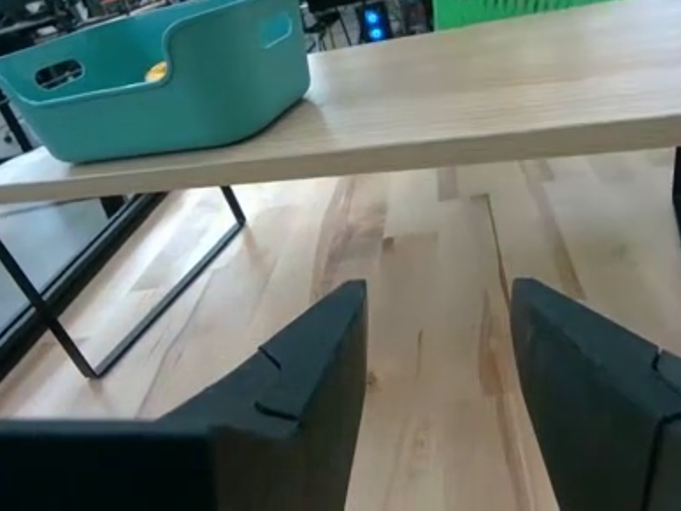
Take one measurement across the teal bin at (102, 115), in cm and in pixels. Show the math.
Actual size ≈ 14.7 cm
Edges: (24, 117), (304, 49)
Size in the image = sqrt((304 - 24)^2 + (117 - 49)^2) = 288 px
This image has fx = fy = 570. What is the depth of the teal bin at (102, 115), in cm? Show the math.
Depth = focal length * actual size / size in the image = 570 * 14.7 / 288 = 29.1 cm
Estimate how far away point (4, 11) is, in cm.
296.9
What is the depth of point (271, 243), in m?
0.479
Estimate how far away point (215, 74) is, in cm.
25.3
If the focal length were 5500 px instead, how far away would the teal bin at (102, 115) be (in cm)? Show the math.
Depth = focal length * actual size / size in the image = 5500 * 14.7 / 288 = 280.7 cm
